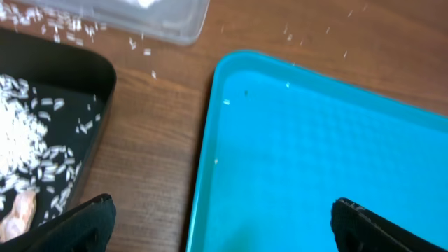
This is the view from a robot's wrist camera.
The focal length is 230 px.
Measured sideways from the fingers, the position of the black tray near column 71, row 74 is 11.2 centimetres left.
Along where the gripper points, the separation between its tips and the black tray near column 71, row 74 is 9.3 centimetres.
